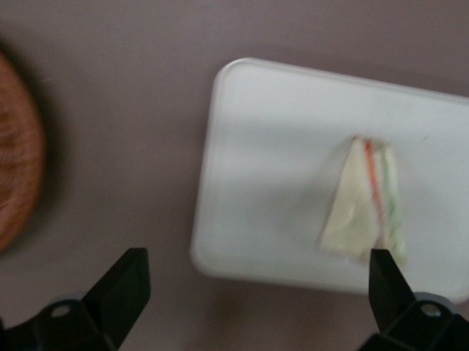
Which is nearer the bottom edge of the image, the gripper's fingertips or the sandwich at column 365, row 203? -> The gripper's fingertips are closer to the bottom edge than the sandwich at column 365, row 203.
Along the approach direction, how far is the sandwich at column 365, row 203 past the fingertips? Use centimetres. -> About 24.9 cm.
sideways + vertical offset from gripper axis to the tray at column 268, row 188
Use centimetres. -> You'd move 1.2 cm left and 6.1 cm down.
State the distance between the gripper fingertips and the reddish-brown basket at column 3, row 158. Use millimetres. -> About 398 mm from the reddish-brown basket at column 3, row 158.
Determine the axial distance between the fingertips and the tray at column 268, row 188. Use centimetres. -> 28.3 cm from the fingertips.
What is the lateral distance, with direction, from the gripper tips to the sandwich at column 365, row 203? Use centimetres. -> It's 9.8 cm right.
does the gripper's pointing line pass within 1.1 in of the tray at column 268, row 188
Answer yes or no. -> No
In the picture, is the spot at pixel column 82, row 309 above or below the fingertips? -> The spot at pixel column 82, row 309 appears below the fingertips in the picture.
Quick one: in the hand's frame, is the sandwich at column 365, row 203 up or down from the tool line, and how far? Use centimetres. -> It's 6.8 cm down.
